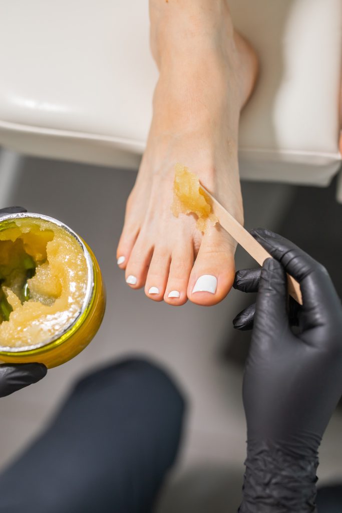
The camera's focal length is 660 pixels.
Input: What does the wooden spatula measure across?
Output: 8 millimeters.
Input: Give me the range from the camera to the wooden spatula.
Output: 390 millimeters.
